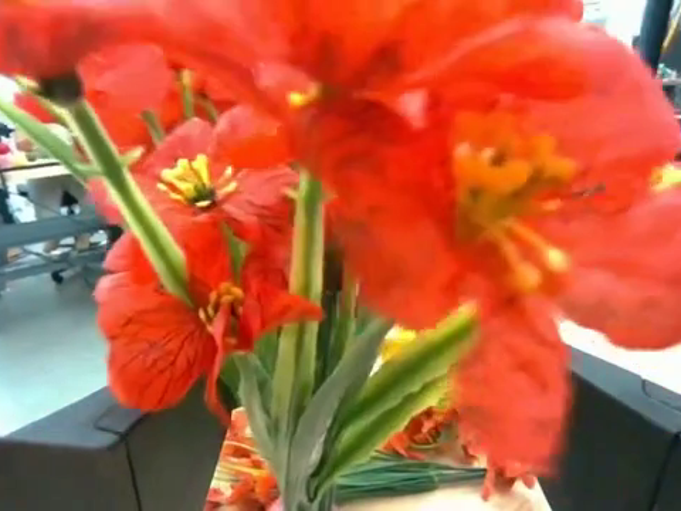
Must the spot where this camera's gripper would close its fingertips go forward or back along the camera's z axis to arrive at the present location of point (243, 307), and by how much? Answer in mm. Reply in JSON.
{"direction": "back", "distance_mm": 29}

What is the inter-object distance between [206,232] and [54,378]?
7.725 ft

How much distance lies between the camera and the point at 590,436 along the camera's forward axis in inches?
2.90

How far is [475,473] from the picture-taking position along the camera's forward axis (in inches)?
13.93

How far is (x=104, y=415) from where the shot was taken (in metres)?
0.062

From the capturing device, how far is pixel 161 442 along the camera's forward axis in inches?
2.59

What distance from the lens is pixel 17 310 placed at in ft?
8.828

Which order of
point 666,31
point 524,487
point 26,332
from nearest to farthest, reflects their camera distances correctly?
point 524,487
point 666,31
point 26,332

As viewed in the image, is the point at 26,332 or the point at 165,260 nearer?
the point at 165,260

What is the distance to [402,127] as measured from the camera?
6.8cm

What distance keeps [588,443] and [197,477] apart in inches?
2.60

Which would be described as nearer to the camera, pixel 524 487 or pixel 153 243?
pixel 153 243

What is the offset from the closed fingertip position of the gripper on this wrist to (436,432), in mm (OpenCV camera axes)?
(72, 125, 268)

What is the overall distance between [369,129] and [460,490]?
13.68 inches

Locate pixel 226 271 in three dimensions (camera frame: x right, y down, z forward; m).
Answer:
(-0.020, 0.003, 0.081)

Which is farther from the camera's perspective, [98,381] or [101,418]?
[98,381]

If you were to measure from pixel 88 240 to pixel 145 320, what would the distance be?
3.087 metres

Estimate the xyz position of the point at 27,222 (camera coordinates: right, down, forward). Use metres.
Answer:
(-1.813, -0.194, 2.585)

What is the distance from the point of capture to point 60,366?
2.081 m

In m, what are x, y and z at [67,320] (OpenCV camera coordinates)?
(-1.548, 0.365, 2.535)

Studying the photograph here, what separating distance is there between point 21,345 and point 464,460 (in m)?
2.605

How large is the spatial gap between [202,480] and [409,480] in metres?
0.301

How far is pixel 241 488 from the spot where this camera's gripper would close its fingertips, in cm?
26.5

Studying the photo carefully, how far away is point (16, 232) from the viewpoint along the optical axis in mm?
2465

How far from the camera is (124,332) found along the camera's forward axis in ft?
0.236

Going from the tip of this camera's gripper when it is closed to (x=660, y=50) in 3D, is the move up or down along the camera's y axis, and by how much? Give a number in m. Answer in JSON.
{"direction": "up", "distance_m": 0.444}

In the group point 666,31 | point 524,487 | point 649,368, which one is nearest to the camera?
point 524,487
